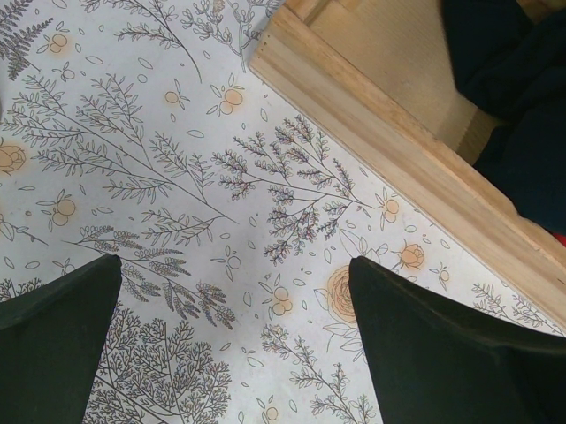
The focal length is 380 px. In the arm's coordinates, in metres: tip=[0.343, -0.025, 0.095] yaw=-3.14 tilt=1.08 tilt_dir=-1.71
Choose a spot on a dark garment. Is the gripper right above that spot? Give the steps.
Dark garment: at (532, 70)
Where the gripper would land: (199, 273)
Error right in the image ≈ 0.236 m
Error up in the image ≈ 0.151 m
Image right, in the arm's axes = (cos(yaw), sin(yaw)) = (cos(-3.14), sin(-3.14)) = (-1.000, -0.002)
Image up, in the arm's axes = (-sin(yaw), cos(yaw)) = (0.002, -1.000)
Move = error right × image right + error up × image up = 0.236 × (-1.000, -0.002) + 0.151 × (0.002, -1.000) = (-0.236, -0.151) m
Target = tip + move = (0.343, -0.025) + (-0.236, -0.151) = (0.107, -0.176) m
Length of the move = √((-0.236)² + (-0.151)²) = 0.280 m
Lined up (within 0.02 m)? 0.280 ≥ 0.02, so no
